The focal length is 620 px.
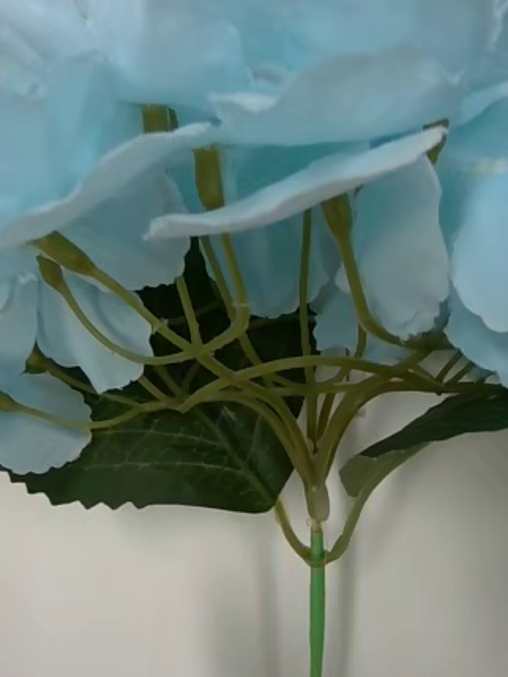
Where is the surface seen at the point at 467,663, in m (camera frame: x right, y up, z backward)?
(0.057, -0.086, -0.153)

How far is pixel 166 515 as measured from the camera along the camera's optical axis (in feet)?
0.570

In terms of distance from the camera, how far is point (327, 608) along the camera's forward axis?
162 millimetres

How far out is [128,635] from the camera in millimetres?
175

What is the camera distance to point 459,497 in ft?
0.512

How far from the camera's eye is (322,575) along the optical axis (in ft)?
0.513

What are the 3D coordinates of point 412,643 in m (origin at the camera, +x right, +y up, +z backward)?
(0.042, -0.082, -0.157)

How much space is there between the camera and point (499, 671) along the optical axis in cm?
15.1

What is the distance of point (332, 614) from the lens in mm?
162

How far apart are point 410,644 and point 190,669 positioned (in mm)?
63

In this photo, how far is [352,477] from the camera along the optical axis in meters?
0.159

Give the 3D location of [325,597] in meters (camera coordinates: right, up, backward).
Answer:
(0.020, -0.071, -0.163)

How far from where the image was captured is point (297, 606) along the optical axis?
16.4 cm

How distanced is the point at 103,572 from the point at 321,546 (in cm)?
6.6

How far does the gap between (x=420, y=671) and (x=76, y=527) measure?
0.105 m
